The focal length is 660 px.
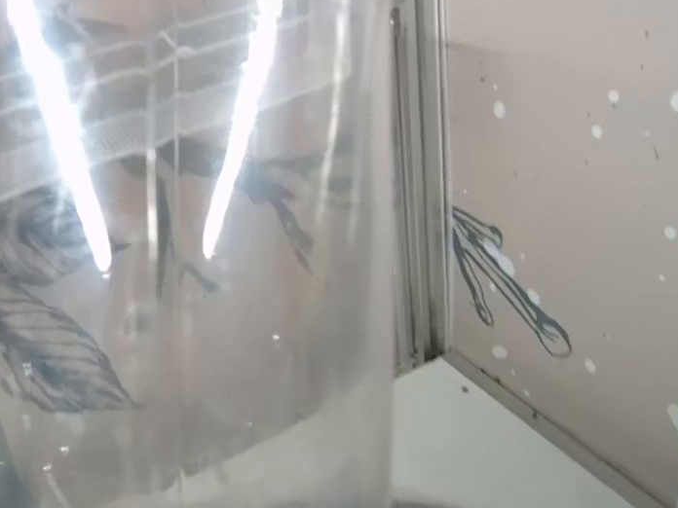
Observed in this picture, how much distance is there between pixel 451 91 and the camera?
2.095ft

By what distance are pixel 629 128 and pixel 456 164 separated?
0.174m

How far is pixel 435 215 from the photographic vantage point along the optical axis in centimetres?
70.3

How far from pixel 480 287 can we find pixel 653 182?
0.694 ft

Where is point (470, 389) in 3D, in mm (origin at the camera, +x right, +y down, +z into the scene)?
(114, 120, 684)

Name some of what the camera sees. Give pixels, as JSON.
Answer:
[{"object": "tall clear tube jar", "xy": [172, 157]}]

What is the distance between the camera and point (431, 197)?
2.276 ft

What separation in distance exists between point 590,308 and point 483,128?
164 mm

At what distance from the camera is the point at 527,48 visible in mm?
558

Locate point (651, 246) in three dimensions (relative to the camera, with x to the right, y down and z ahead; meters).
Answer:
(0.210, -0.006, 0.536)

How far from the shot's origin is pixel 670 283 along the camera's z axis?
0.534m

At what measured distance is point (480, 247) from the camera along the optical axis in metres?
0.682

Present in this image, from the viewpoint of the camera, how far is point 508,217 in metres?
0.636

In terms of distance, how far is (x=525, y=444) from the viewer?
2.045 feet
